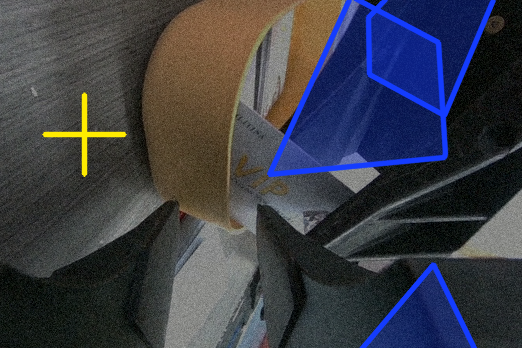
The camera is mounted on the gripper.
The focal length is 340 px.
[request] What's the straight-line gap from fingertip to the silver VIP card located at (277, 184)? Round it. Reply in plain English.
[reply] I'd put it at 3 centimetres.
